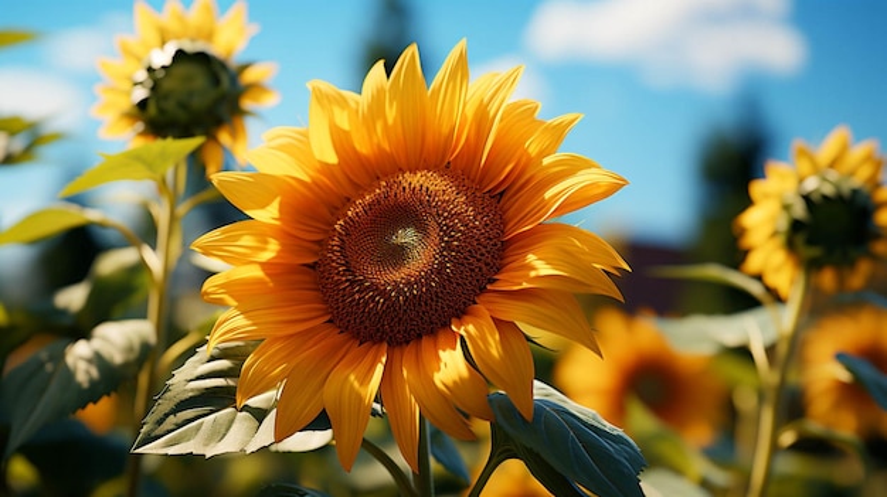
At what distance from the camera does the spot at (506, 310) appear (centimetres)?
62.9cm
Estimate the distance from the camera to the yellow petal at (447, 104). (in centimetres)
67.4cm
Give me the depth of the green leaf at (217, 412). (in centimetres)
64.9cm
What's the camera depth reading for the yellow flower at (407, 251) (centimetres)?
69.8cm
